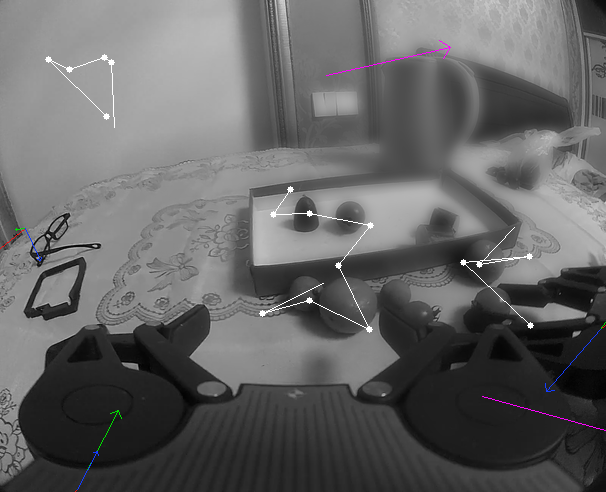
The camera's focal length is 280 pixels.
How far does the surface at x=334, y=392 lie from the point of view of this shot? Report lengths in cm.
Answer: Approx. 6.1 cm.
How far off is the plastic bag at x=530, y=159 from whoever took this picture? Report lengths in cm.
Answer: Approx. 38.2 cm.
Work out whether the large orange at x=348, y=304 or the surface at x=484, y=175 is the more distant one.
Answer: The surface at x=484, y=175.
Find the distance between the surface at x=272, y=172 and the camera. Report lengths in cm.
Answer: Approx. 55.4 cm.
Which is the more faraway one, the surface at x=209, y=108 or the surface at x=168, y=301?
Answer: The surface at x=209, y=108.
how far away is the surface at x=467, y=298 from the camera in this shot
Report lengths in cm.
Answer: Approx. 21.8 cm.
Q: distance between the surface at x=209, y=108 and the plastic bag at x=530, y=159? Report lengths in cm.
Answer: Approx. 96.2 cm.
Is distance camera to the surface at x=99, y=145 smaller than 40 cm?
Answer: No.
